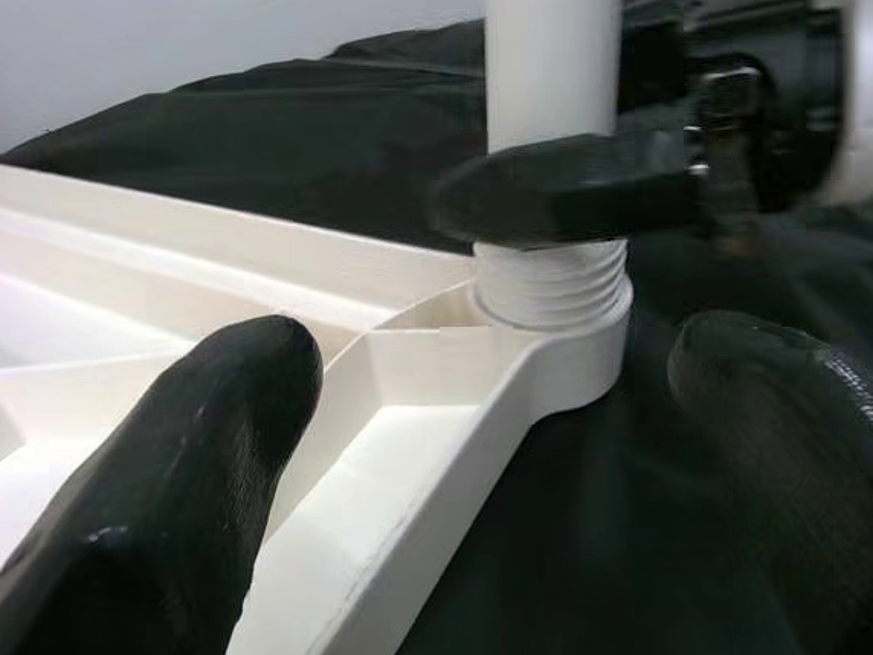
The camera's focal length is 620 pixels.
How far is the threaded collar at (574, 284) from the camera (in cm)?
20.0
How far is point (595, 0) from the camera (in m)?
0.14
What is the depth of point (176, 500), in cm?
5.8
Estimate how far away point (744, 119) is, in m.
0.14
